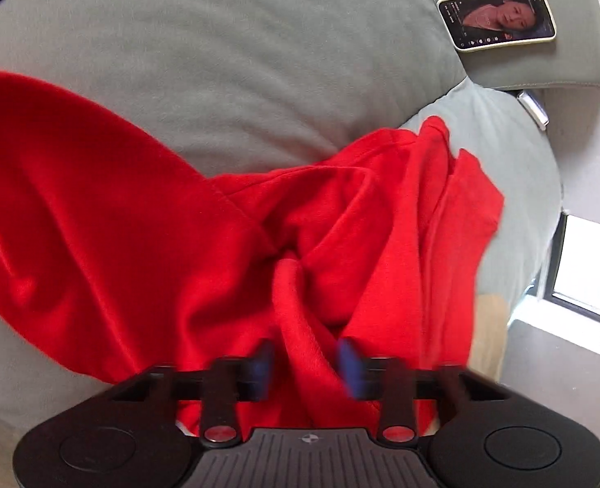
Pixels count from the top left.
Has the grey sofa at pixel x=210, y=66 got more than 0.09 m of space between it and the camera? Answer in JSON.
Answer:
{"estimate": true}
Which of the point at x=207, y=168 and the point at x=115, y=86 is the camera farther from? Answer in JSON.
Answer:
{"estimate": "point at x=207, y=168"}
Report the depth value at the point at x=524, y=362. Answer in metres. Answer in JSON.
Answer:
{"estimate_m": 1.012}
What's the depth of the point at x=503, y=80 in this frame in metres? Answer in JSON.
Answer:
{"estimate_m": 0.318}
